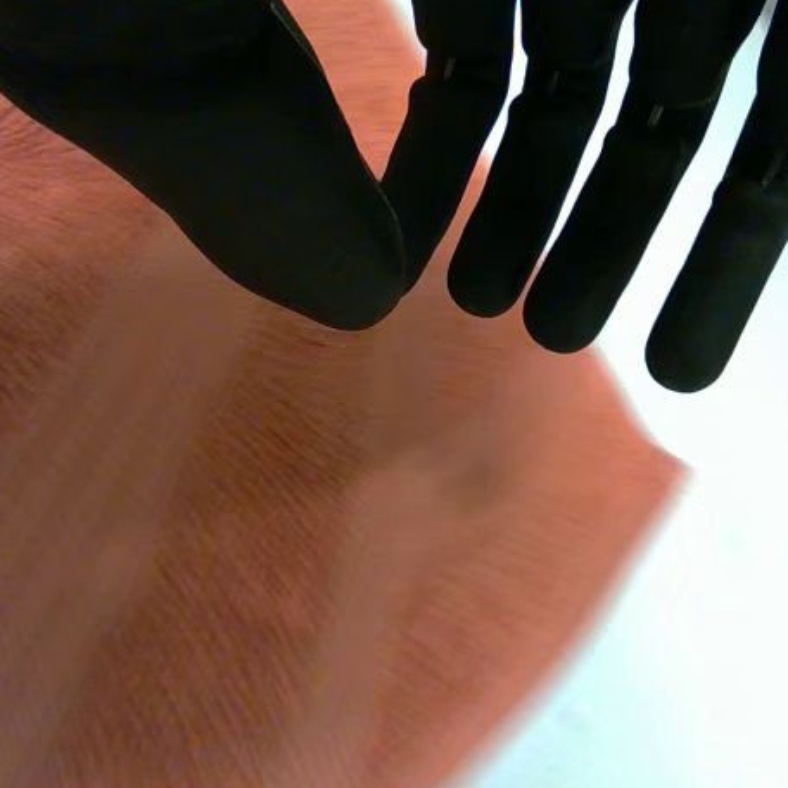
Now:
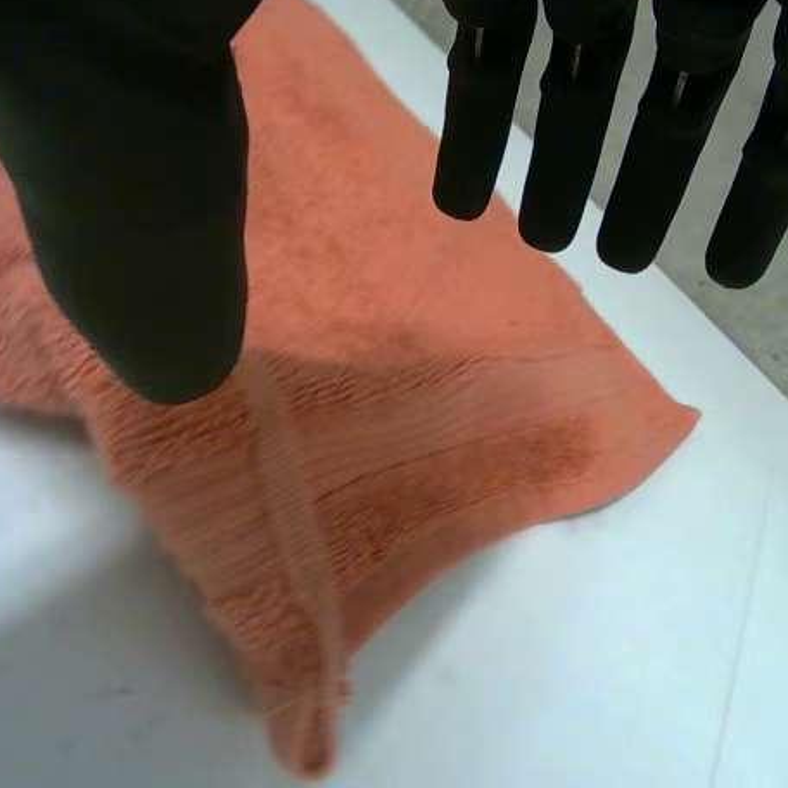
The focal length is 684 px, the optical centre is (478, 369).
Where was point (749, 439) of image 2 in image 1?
out of view
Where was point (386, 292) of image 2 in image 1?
hidden
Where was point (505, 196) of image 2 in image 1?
hidden
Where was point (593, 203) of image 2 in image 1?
out of view
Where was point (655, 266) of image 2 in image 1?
out of view
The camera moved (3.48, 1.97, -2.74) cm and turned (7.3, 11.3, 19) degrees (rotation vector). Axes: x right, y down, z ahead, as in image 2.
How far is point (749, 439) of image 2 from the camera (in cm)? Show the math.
In image 1: out of view, so can't triangulate
Estimated depth ≈ 49.1 cm
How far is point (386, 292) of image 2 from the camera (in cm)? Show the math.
In image 1: hidden, so can't triangulate
Estimated depth ≈ 30.8 cm
